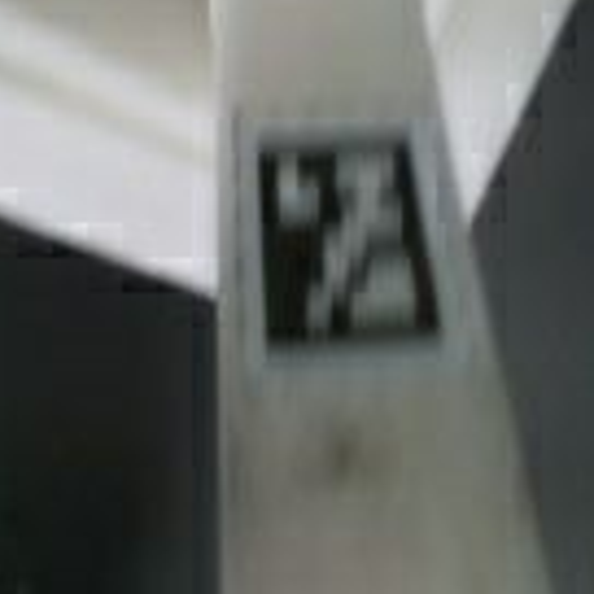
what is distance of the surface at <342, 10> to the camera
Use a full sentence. Along the camera's viewing axis, the surface at <342, 10> is 10.0 centimetres out.
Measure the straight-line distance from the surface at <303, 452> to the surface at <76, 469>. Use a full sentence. The actual distance between the surface at <303, 452> and the surface at <76, 469> is close to 17.8 centimetres.
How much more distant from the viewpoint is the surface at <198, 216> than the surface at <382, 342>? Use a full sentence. The depth of the surface at <198, 216> exceeds that of the surface at <382, 342> by 6.9 centimetres.
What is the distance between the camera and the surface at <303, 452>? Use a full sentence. The surface at <303, 452> is at a depth of 7.2 centimetres.
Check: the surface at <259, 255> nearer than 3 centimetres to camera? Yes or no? No
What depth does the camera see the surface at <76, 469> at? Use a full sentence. The camera depth at the surface at <76, 469> is 23.2 centimetres.
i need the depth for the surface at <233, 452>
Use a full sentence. Seen from the camera, the surface at <233, 452> lies at a depth of 7.3 centimetres.
